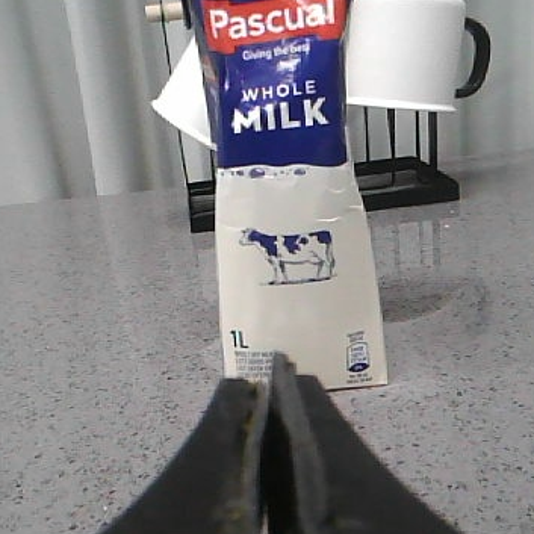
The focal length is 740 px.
Determine how far the end effector tips are from the milk seen at (288,180). No need to be exact. Answer: 0.19 m
